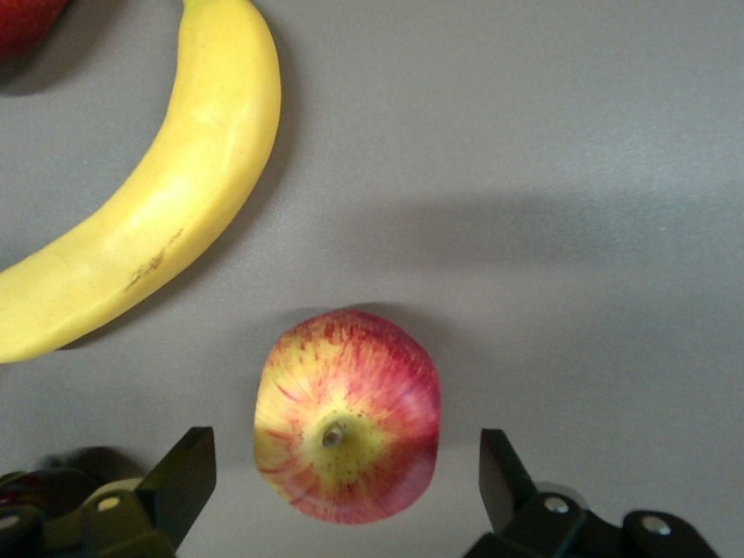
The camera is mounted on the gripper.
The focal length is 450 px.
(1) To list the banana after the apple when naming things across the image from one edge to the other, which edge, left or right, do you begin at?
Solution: right
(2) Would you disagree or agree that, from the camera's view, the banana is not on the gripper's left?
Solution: disagree
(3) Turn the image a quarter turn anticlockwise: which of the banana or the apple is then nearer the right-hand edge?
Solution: the apple
